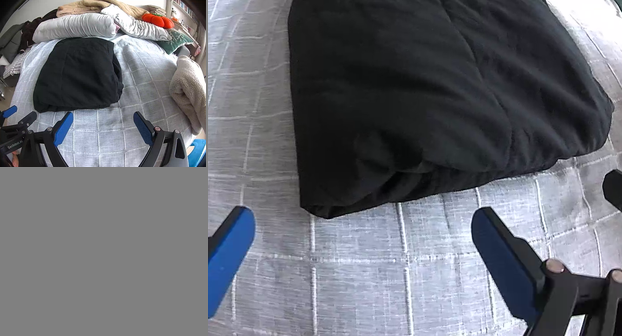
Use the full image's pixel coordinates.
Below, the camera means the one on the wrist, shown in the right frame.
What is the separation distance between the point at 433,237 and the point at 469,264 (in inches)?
1.37

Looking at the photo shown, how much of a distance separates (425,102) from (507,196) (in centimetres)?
10.8

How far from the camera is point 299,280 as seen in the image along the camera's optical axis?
0.171 meters

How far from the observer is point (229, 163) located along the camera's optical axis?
7.92 inches

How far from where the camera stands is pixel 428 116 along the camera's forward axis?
0.162 m

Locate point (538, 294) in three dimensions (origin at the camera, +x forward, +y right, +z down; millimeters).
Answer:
(70, 39, 38)

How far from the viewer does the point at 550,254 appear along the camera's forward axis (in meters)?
0.195

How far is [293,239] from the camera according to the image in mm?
183

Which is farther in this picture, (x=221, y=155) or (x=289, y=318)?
(x=221, y=155)

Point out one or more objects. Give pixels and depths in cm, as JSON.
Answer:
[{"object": "folded black garment", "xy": [431, 60], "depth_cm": 17.2}]

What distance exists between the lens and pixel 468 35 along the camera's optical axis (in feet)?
0.628

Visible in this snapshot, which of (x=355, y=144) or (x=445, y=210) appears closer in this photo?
(x=355, y=144)

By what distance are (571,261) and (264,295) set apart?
0.800 ft

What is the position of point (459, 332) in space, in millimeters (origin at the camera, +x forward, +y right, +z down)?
(169, 37, 119)

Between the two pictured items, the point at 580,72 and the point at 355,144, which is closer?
the point at 355,144

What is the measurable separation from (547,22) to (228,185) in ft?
1.087

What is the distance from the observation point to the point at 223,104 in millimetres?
225

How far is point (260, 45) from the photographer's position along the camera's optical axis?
26.4cm
